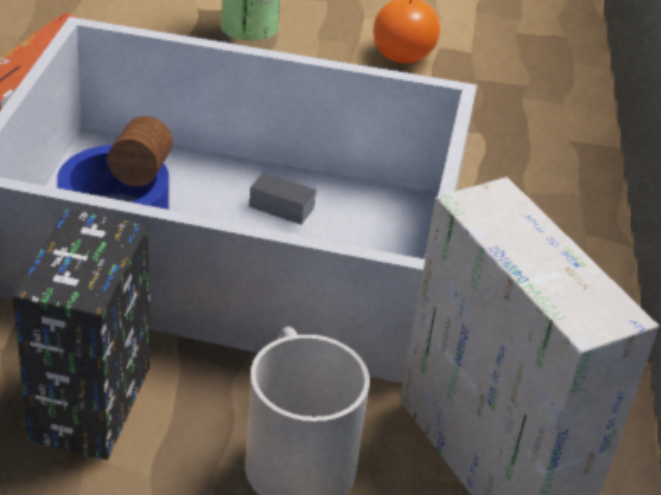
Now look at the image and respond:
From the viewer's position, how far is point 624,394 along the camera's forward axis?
804 mm

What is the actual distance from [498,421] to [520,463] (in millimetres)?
31

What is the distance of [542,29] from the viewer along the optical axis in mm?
1440

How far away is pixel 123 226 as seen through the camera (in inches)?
34.81

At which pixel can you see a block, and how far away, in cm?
[282, 197], 112.1 cm

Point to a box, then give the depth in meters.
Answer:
(83, 332), 0.827 meters

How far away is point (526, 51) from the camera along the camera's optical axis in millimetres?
1401

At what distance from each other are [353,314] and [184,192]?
0.266m

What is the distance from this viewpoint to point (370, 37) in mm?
1398

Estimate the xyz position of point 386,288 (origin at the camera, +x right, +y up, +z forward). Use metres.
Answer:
(0.042, -0.031, 0.937)

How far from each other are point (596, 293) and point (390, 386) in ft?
0.813

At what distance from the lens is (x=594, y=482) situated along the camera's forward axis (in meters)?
0.859

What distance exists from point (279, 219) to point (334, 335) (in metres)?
0.189

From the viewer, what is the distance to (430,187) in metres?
1.181

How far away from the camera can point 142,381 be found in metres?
0.966

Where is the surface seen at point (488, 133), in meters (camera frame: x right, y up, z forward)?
(0.157, 0.114, 1.271)
